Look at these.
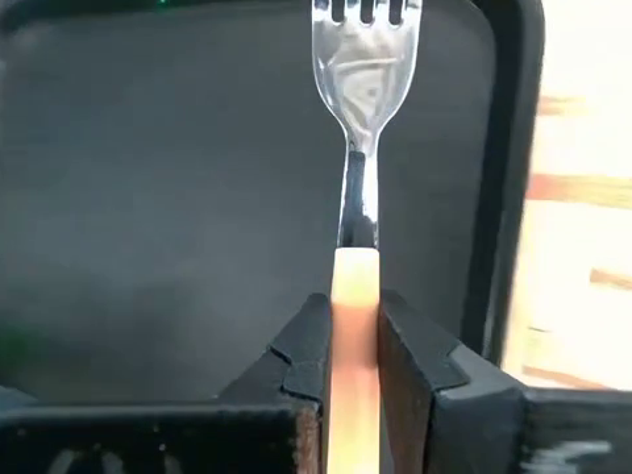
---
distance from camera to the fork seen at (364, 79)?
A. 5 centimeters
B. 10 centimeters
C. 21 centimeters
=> B
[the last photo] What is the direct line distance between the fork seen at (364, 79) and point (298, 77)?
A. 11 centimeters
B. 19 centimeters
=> B
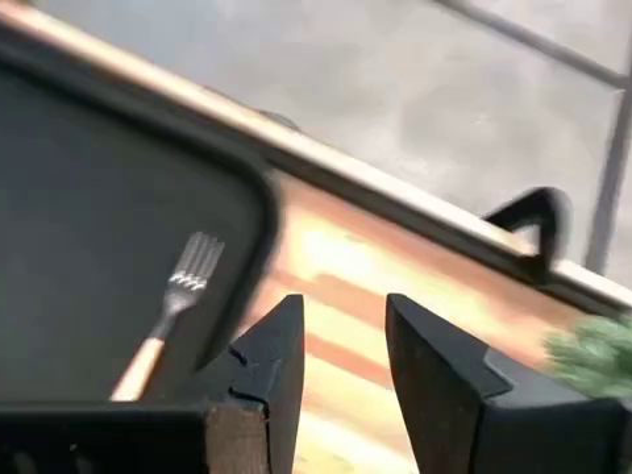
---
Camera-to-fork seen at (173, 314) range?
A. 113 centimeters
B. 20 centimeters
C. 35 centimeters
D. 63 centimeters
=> C
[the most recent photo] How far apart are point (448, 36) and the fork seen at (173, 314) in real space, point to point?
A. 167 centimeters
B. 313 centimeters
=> A
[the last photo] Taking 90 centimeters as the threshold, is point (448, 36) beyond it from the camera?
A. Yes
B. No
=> A
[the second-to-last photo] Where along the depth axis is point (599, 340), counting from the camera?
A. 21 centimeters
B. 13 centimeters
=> A
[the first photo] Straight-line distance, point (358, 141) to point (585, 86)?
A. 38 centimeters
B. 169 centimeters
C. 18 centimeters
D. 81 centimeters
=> C
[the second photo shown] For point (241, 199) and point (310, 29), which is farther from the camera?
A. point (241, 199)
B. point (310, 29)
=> B
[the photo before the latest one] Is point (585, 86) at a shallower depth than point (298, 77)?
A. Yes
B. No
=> A
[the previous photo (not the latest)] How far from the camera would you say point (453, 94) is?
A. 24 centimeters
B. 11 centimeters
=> A
